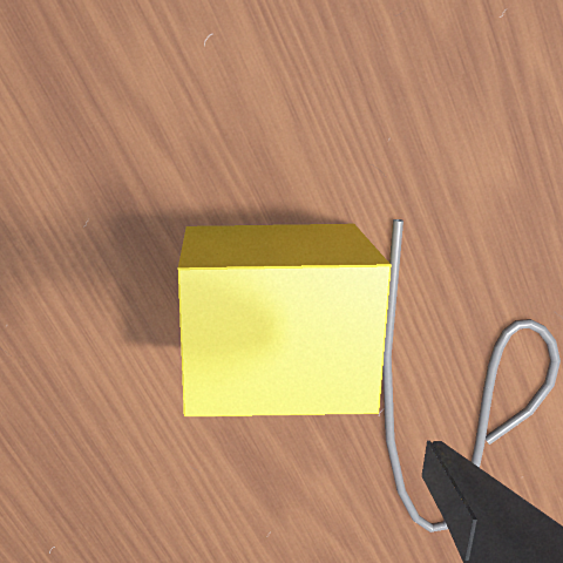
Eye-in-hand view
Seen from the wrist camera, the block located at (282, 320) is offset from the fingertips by 3 cm right.
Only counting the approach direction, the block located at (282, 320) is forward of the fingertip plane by 6 cm.
